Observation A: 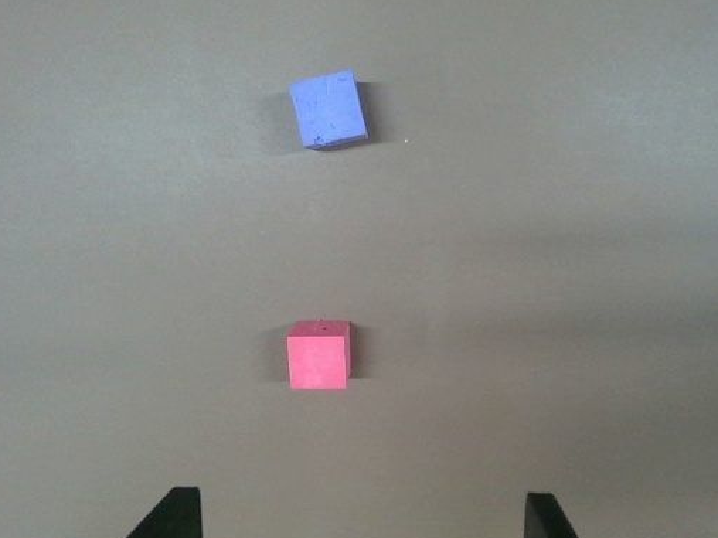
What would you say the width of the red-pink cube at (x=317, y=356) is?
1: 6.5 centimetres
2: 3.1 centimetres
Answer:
1
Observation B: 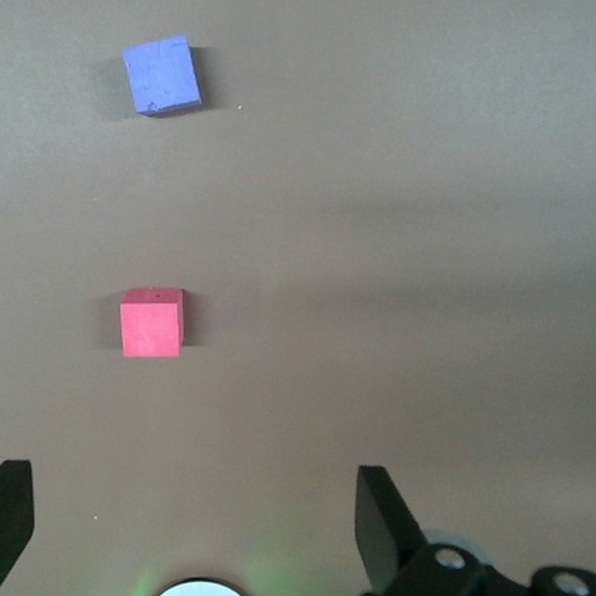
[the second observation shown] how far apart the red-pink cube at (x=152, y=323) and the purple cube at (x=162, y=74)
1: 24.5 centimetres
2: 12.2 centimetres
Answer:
1
